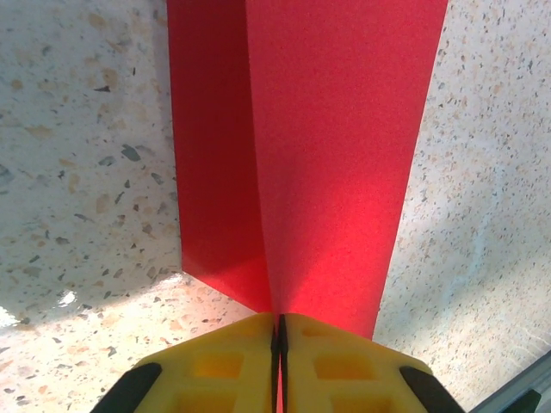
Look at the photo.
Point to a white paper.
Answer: I don't see a white paper.
Estimate depth: the paper near (x=331, y=146).
Answer: 10.7 cm, roughly.
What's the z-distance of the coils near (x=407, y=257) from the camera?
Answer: I can't tell, because I don't see any coils.
Give me the depth of the spot at pixel (x=380, y=290).
Answer: That's 16.1 cm.
Work out how far the spot at pixel (x=494, y=272) is from the spot at pixel (x=19, y=396).
Answer: The distance is about 26.0 cm.
